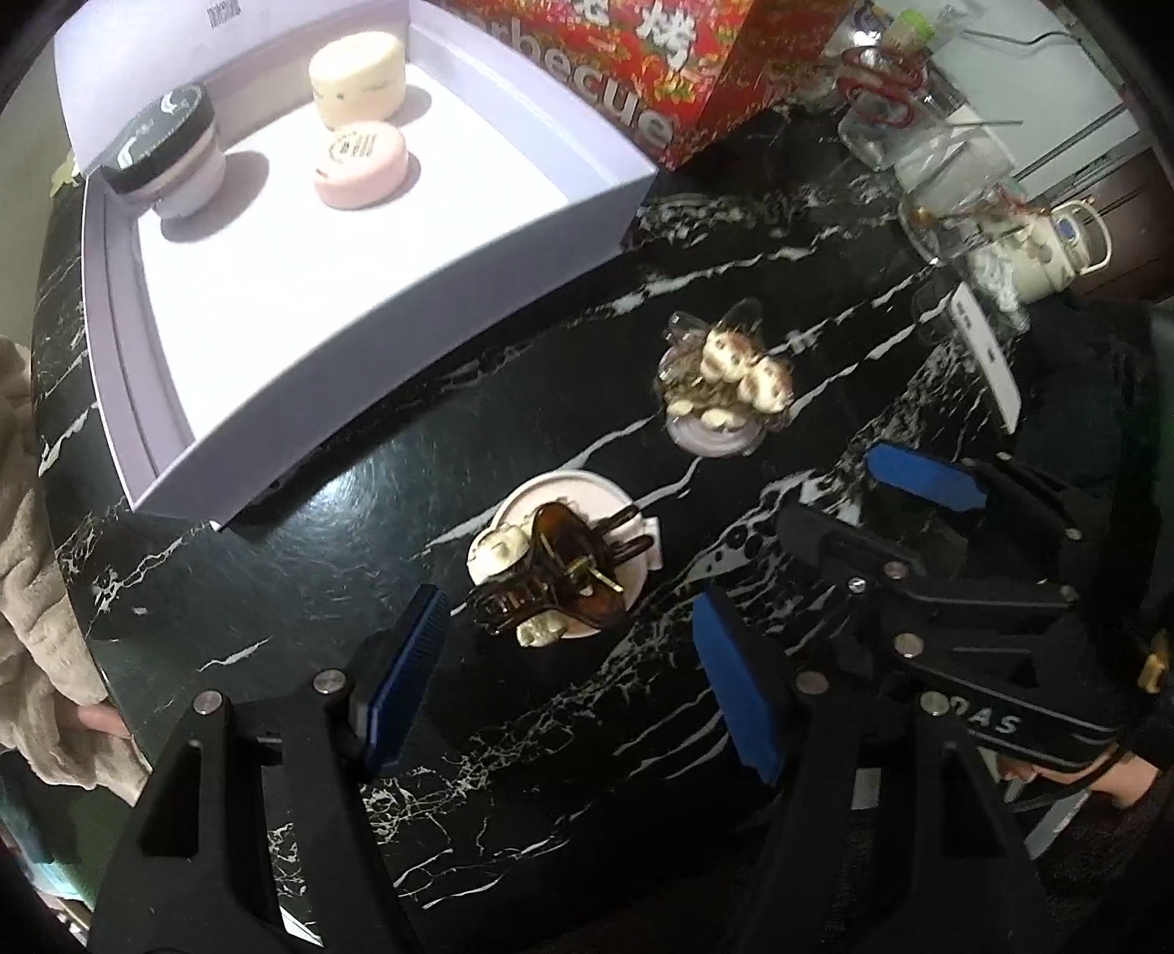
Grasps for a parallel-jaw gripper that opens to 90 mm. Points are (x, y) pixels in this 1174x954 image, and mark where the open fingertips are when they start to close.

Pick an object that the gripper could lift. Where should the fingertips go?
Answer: [[296, 194], [429, 155]]

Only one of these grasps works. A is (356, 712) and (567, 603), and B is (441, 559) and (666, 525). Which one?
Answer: B

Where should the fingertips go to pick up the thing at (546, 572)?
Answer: [[452, 580], [662, 547]]

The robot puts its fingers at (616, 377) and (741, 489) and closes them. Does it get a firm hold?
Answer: No

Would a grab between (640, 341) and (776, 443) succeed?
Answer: Yes

